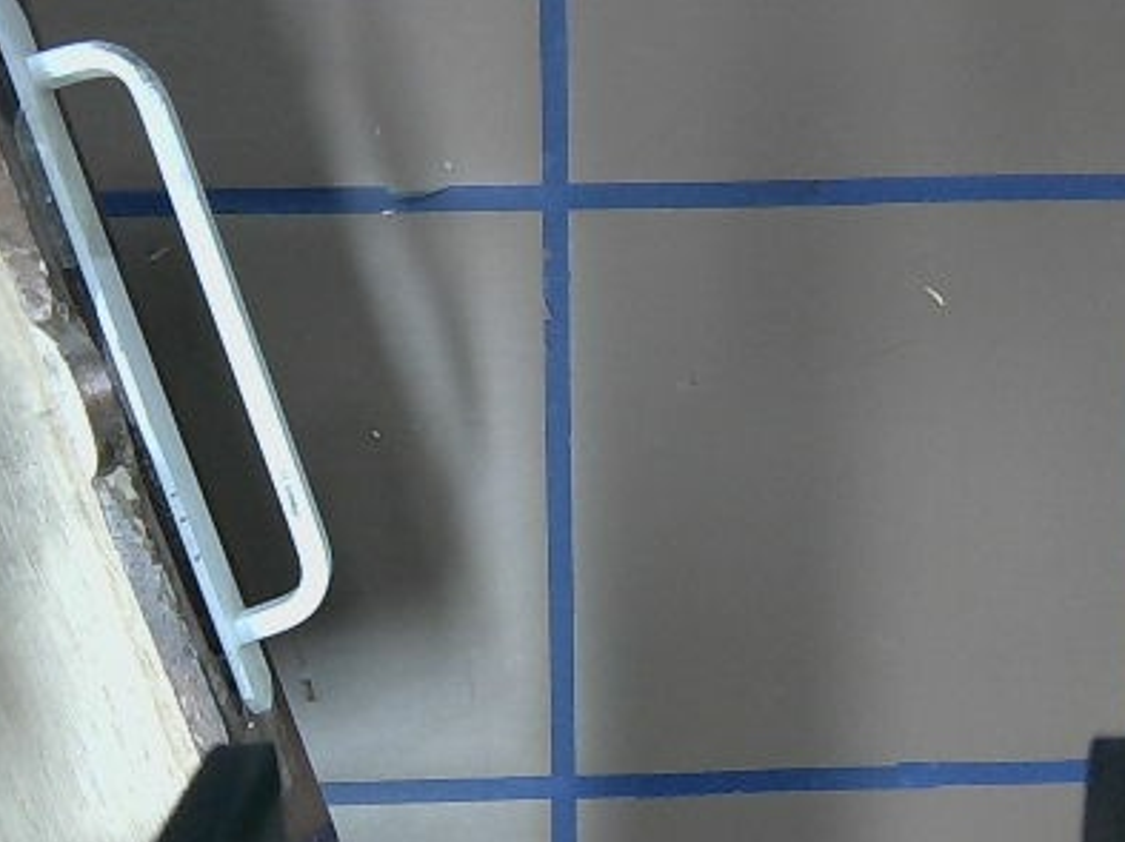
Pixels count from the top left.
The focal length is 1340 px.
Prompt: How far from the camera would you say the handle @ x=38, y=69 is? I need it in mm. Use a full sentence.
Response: The estimated depth of the handle @ x=38, y=69 from the camera is 347mm.

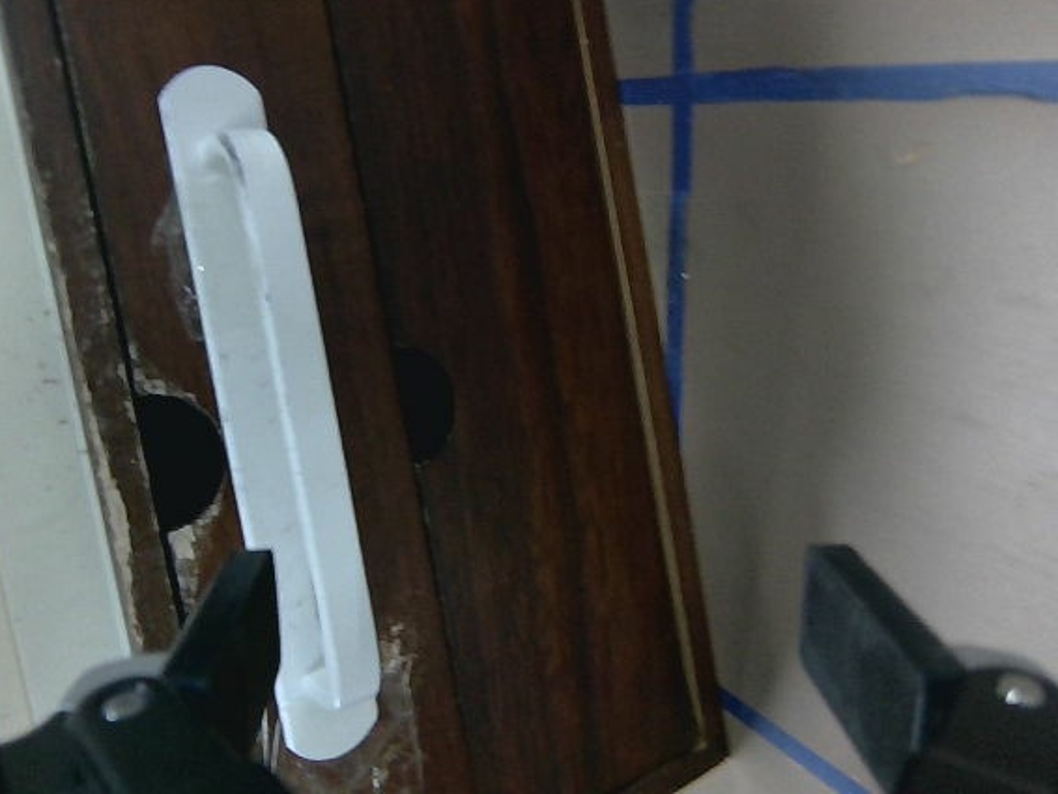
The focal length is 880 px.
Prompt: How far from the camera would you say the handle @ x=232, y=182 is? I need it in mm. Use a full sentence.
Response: The estimated depth of the handle @ x=232, y=182 from the camera is 246mm.

